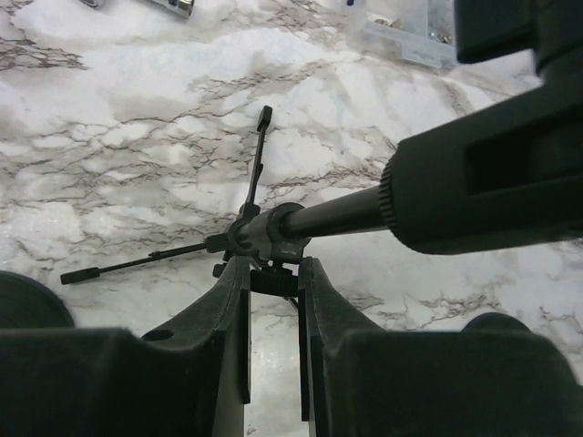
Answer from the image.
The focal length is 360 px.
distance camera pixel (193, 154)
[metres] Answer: approximately 0.28 m
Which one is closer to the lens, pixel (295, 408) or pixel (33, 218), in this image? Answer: pixel (295, 408)
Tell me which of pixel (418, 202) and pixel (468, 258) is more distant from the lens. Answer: pixel (468, 258)
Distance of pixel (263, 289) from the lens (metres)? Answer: approximately 0.11 m
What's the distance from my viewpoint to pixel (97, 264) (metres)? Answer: approximately 0.25 m
